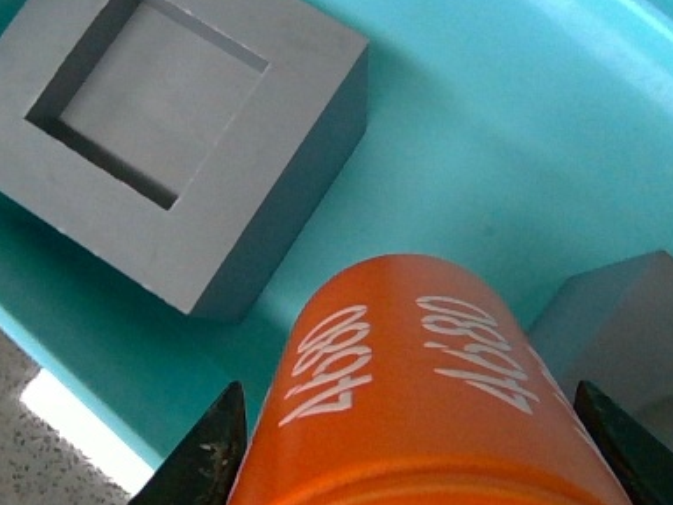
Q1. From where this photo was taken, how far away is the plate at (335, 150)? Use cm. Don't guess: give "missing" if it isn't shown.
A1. missing

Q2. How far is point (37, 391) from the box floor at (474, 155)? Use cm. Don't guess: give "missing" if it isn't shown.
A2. About 19.2 centimeters apart.

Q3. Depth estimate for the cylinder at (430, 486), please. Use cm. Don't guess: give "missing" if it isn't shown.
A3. It's roughly 6.1 centimeters from the lens.

